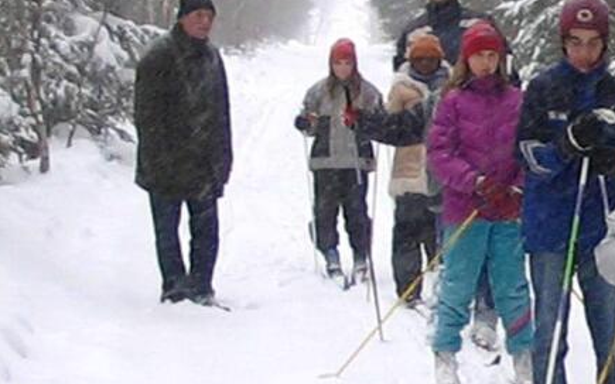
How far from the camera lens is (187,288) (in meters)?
17.4

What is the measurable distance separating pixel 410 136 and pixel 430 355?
1.66 m

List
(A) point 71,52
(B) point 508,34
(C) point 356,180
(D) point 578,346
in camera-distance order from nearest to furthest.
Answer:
(D) point 578,346
(C) point 356,180
(A) point 71,52
(B) point 508,34

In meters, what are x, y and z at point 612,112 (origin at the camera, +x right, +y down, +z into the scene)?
(1.36, -0.35, 10.61)

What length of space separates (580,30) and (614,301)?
1321 mm

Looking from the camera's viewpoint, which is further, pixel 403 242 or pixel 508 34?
pixel 508 34

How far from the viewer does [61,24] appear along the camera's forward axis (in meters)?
28.4

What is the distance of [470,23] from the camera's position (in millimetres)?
17126

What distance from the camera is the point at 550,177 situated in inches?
424

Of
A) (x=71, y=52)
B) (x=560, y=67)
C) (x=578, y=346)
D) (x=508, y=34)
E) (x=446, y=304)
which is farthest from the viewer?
(x=508, y=34)

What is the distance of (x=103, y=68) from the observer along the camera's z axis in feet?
94.2

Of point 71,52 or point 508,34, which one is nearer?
point 71,52

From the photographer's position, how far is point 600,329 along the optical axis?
1100cm

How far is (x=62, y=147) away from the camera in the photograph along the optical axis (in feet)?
94.3

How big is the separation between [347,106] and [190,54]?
1855mm

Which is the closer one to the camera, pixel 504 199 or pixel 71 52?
pixel 504 199

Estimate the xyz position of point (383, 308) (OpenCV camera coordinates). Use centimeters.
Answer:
(55, 84, 1716)

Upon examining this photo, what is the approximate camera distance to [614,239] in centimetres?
936

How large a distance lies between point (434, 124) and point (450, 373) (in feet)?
4.55

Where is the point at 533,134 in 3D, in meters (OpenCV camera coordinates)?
(1.03, -0.26, 10.92)

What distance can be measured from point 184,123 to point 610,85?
22.9ft

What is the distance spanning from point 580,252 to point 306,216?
615 inches

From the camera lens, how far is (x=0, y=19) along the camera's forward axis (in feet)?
73.1
